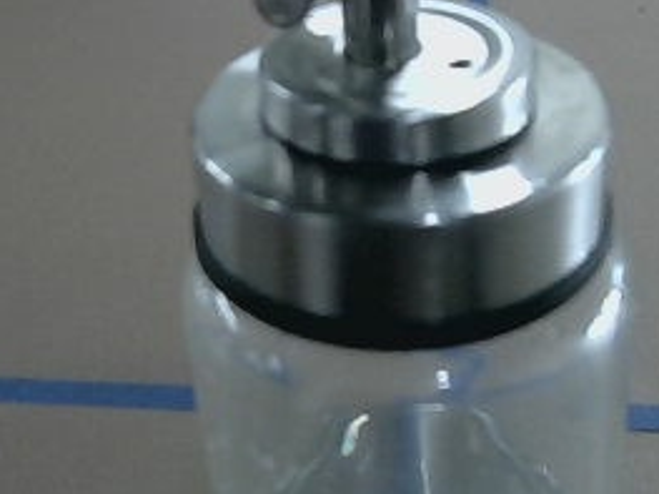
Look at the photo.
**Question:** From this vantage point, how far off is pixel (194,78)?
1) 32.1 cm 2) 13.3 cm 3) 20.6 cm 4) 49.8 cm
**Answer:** 4) 49.8 cm

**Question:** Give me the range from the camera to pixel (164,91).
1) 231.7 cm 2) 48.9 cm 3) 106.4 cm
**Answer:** 2) 48.9 cm

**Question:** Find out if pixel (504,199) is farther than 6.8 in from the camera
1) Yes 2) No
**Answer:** 2) No

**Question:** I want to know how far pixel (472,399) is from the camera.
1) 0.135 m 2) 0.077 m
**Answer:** 1) 0.135 m

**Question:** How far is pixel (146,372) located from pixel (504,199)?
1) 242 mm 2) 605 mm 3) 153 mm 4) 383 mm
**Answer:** 1) 242 mm

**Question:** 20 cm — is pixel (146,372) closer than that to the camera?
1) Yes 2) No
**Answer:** 2) No

